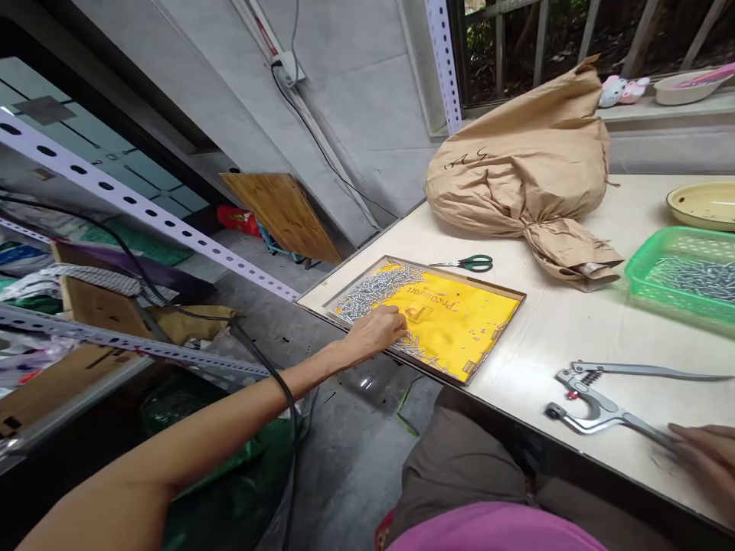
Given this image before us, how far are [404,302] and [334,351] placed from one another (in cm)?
19.2

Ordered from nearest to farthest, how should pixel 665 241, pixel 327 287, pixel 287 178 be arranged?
pixel 665 241 < pixel 327 287 < pixel 287 178

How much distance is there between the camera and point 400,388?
3.357 feet

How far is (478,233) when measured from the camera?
52.3cm

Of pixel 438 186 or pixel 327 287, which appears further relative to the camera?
pixel 327 287

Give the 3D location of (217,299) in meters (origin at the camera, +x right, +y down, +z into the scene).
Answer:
(-1.164, 0.259, 2.224)

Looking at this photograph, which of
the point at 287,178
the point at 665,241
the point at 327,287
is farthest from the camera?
the point at 287,178

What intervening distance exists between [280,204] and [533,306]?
1.220 m

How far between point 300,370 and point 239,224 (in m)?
2.778

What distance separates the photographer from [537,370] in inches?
11.60

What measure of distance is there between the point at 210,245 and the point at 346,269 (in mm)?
271

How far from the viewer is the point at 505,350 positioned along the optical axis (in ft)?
1.084

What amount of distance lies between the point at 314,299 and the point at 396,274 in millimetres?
205

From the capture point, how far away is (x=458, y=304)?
0.415 meters

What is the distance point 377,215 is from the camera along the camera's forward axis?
1.501 meters

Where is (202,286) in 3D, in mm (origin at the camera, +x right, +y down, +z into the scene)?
(-1204, 106, 2110)

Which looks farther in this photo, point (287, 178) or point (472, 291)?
point (287, 178)

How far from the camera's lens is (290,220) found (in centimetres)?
134.1

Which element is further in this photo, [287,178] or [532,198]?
[287,178]

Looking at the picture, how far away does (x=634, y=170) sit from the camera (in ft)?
1.572

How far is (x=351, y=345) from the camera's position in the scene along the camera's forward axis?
0.323m

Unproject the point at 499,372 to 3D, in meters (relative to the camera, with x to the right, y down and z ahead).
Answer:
(0.187, 0.182, 0.312)

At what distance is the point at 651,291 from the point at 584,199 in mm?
230
